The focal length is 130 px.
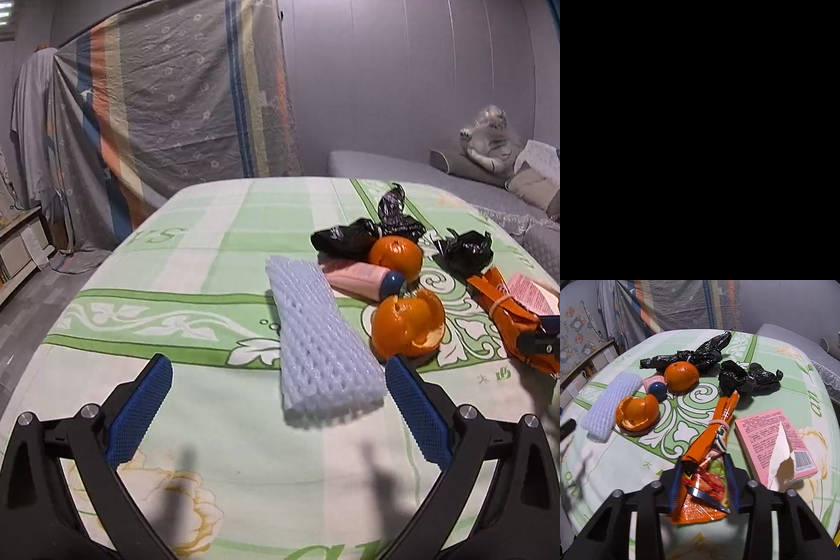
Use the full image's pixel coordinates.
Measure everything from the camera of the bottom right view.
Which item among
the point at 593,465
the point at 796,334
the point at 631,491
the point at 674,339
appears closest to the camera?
the point at 631,491

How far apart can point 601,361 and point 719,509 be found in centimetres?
251.8

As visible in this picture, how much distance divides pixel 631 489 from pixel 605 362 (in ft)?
8.049

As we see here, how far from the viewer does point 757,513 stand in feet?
0.161

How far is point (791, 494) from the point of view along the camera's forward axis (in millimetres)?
58

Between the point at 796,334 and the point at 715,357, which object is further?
the point at 796,334

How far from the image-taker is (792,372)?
230 millimetres

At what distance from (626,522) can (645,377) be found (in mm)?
288

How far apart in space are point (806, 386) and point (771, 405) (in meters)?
0.118

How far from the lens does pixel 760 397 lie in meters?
0.195

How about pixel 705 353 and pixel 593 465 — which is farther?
pixel 705 353

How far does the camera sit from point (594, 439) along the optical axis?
17.8 cm

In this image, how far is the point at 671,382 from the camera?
0.218 meters

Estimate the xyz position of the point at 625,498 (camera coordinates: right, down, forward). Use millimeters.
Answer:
(-47, 49, 63)

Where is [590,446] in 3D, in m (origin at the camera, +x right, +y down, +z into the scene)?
(-0.190, 0.043, 0.168)

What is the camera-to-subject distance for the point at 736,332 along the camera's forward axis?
416 millimetres

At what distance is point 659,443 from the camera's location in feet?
0.543

